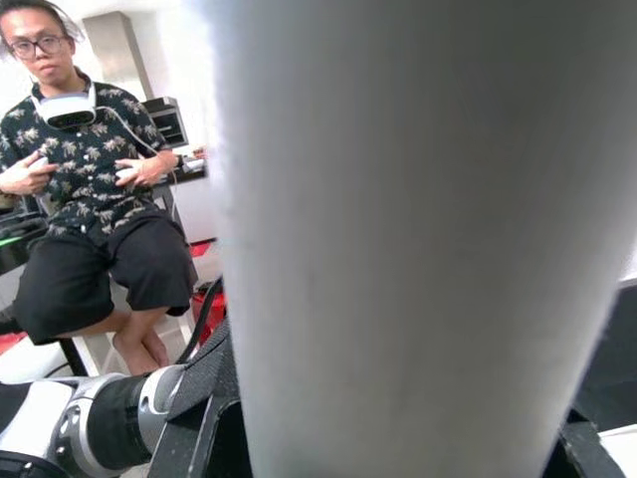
| the seated person at (96, 190) depth from viewpoint | 147.9 cm |
| camera-to-pixel (74, 189) distance | 146.1 cm |
| estimated 3D distance, the seated person at (96, 190) to pixel (74, 189) | 7.2 cm |
| pixel (414, 234) depth value | 4.6 cm |
| closer to viewer pixel (393, 164) vs pixel (71, 157) | pixel (393, 164) |
| nearer the camera, pixel (317, 139) or pixel (41, 46) | pixel (317, 139) |
| depth to pixel (181, 405) | 6.6 cm |
